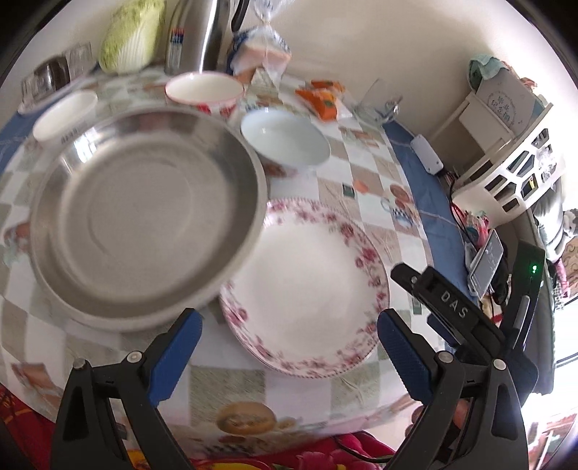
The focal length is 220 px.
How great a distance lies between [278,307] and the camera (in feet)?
0.674

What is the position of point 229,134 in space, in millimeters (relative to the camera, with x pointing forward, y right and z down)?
(205, -61, -119)

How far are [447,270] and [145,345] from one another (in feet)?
1.547

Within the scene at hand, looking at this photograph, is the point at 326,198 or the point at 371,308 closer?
the point at 371,308

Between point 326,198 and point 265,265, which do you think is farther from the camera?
point 326,198

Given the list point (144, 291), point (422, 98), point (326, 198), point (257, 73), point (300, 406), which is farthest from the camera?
point (422, 98)

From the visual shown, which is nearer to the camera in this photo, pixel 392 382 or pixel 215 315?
pixel 215 315

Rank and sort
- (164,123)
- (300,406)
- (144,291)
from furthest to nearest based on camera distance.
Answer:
(164,123) > (300,406) > (144,291)

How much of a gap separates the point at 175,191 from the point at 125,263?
0.085m

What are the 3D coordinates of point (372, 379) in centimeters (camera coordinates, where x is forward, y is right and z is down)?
(20.9, 9.7, 15.0)

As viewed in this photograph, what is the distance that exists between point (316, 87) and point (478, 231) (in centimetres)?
54.7

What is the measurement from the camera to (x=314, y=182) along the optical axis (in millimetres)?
303

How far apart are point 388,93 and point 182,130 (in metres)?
0.500

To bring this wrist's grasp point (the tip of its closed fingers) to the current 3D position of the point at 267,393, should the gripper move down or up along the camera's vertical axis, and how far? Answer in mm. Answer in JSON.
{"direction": "down", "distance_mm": 96}

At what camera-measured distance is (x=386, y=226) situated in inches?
12.49

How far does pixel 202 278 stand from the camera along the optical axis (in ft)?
0.520

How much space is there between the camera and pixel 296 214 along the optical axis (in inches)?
9.61

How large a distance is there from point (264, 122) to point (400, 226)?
26.4 cm

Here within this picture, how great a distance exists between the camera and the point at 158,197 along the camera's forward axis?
7.23 inches

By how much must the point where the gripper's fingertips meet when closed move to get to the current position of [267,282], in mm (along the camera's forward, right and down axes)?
(82, -20, -2)

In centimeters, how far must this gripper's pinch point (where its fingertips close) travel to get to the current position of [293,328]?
8.3

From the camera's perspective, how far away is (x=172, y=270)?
0.544 ft

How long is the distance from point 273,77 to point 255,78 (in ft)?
0.126

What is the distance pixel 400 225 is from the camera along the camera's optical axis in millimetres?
334

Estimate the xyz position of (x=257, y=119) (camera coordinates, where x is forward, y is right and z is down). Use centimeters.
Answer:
(24.9, -4.0, -16.5)

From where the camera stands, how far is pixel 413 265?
1.005ft

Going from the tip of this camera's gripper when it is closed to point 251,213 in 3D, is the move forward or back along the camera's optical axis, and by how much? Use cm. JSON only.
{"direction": "forward", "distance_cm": 5.0}
